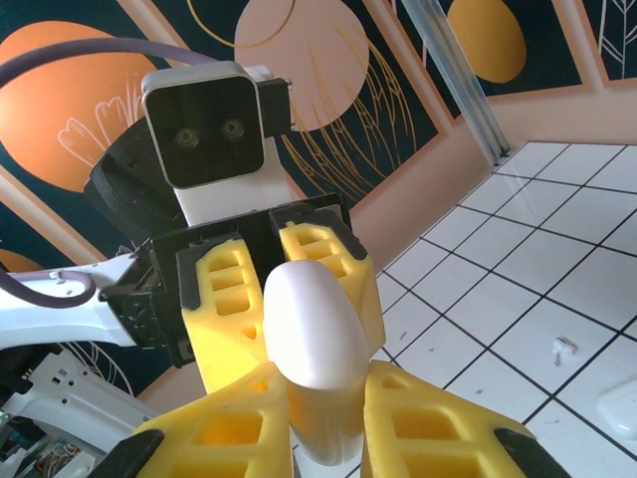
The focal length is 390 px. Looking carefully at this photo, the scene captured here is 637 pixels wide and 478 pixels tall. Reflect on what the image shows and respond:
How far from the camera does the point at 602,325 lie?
16.95 inches

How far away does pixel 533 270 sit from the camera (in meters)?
0.547

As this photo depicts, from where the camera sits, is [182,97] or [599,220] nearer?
[182,97]

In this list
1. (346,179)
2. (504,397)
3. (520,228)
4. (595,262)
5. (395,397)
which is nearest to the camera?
(395,397)

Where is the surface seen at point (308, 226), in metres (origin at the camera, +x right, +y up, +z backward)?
(-0.004, 0.007, -0.157)

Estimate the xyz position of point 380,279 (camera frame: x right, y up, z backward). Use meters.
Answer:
(0.121, -0.070, -0.762)

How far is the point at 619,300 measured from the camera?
439 millimetres

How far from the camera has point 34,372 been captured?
41.4cm

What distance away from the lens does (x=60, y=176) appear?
647 mm

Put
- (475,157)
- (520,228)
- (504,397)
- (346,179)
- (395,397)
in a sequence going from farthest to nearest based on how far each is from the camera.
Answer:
(475,157), (346,179), (520,228), (504,397), (395,397)

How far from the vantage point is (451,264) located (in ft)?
2.183

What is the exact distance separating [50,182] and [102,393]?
383 millimetres

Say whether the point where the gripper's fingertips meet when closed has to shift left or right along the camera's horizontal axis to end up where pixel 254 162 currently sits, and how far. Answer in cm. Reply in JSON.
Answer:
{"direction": "left", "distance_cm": 2.9}

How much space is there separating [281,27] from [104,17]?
28.5 centimetres

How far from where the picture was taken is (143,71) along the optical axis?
64.1cm

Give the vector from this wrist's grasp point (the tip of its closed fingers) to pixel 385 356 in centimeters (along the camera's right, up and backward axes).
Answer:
(10.2, -13.9, -51.0)

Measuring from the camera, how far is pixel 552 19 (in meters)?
0.574

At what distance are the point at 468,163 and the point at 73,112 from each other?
770mm

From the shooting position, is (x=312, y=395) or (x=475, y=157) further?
(x=475, y=157)

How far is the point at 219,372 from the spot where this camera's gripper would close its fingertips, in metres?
0.040

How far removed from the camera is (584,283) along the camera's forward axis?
482 millimetres

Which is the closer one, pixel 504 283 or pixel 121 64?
pixel 504 283

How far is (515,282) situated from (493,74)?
43.0 cm

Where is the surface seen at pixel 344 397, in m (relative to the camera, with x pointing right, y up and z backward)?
(0.006, -0.032, -0.082)

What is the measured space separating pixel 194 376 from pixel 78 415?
14.74 inches

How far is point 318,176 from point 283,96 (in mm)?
619

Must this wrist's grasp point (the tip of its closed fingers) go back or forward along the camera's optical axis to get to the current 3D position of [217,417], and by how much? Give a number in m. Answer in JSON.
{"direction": "back", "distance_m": 0.023}
